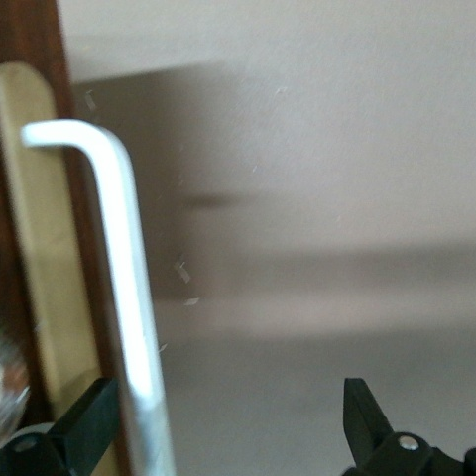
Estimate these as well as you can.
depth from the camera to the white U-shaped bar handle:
14 centimeters
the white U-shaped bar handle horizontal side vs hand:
left
